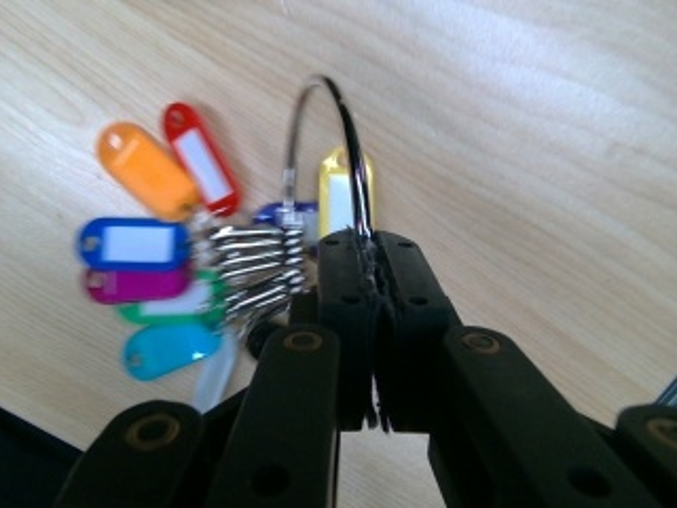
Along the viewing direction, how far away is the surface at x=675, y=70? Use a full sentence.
From the viewpoint of this photo, the surface at x=675, y=70 is 18.5 cm away.

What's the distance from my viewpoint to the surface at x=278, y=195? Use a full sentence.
Seen from the camera, the surface at x=278, y=195 lies at a depth of 19.1 cm.

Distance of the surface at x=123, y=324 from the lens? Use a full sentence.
The distance between the lens and the surface at x=123, y=324 is 19.9 cm.

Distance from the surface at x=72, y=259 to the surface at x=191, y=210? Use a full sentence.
The distance separating the surface at x=191, y=210 and the surface at x=72, y=259 is roughly 5.9 cm.

